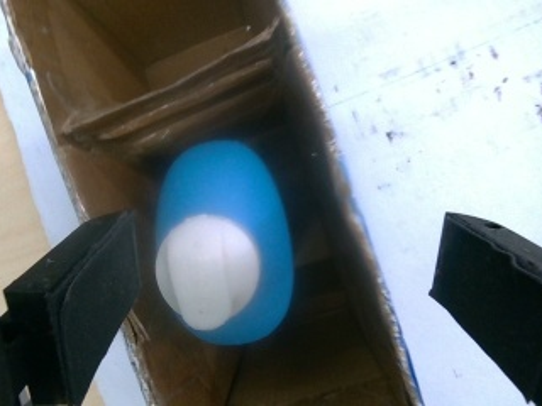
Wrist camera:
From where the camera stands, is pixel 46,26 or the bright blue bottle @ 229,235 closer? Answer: The bright blue bottle @ 229,235
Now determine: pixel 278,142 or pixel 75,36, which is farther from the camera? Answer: Pixel 278,142
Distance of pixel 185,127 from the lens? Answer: 20.3 centimeters
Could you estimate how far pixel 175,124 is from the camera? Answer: 19.3 centimeters
